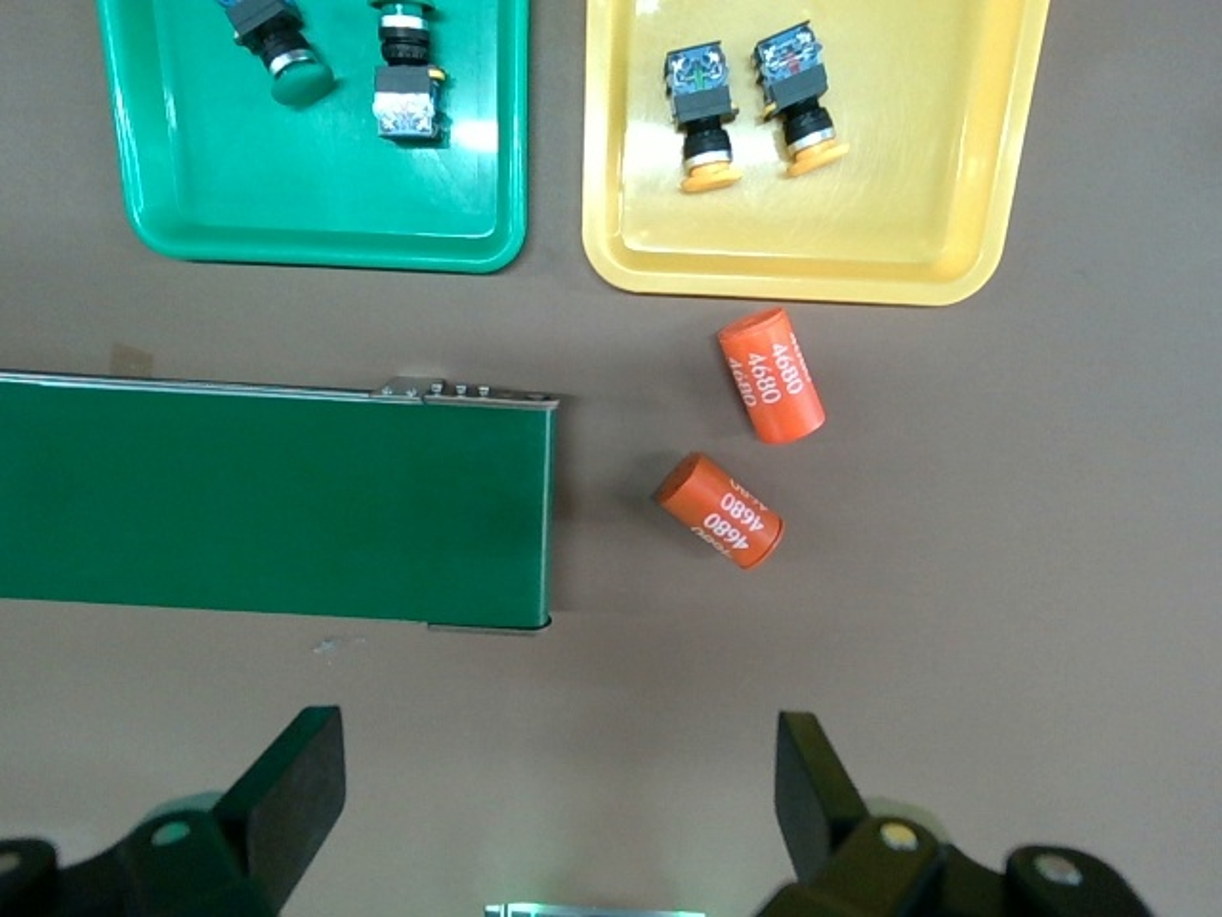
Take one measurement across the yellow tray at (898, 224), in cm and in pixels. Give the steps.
Actual span ≈ 26.6 cm
Opposite edges: (584, 142), (1019, 153)
Span in the image = √((1019 − 584)² + (153 − 142)²) = 435 px
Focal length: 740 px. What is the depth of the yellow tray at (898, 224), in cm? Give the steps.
Distance from the camera = focal length × actual span ÷ span in the image = 740 × 26.6 ÷ 435 = 45.3 cm
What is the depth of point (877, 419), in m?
0.523
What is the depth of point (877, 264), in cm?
48.9
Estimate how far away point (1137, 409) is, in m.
0.518
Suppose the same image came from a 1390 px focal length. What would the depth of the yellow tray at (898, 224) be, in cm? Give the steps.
Distance from the camera = focal length × actual span ÷ span in the image = 1390 × 26.6 ÷ 435 = 85.0 cm
